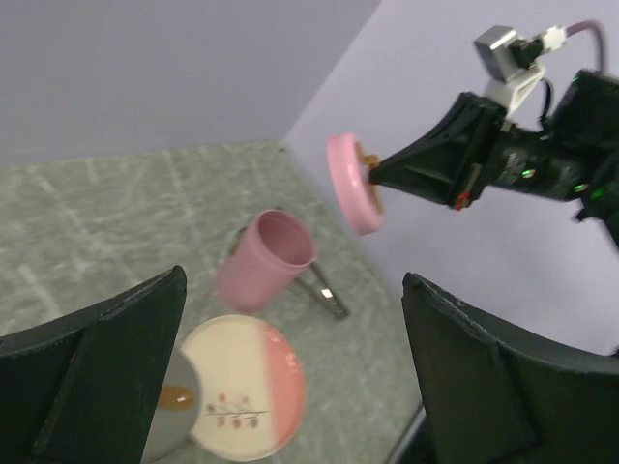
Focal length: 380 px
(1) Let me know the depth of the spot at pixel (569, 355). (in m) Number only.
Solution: 0.07
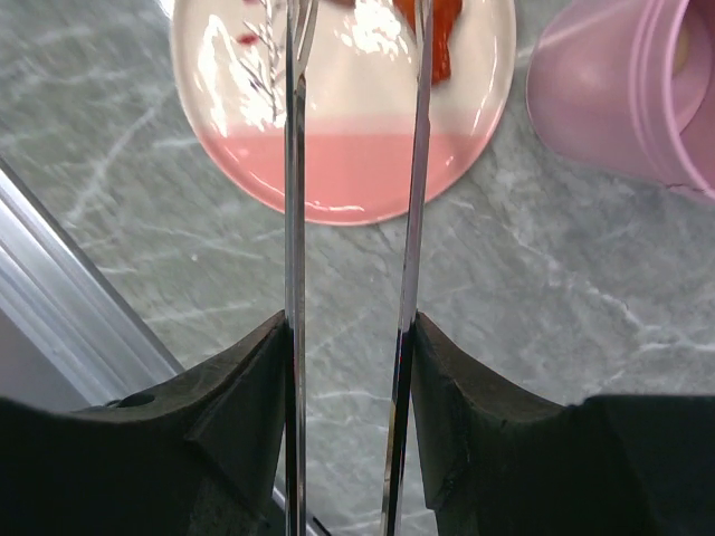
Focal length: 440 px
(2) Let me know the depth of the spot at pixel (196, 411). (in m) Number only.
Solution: 0.07
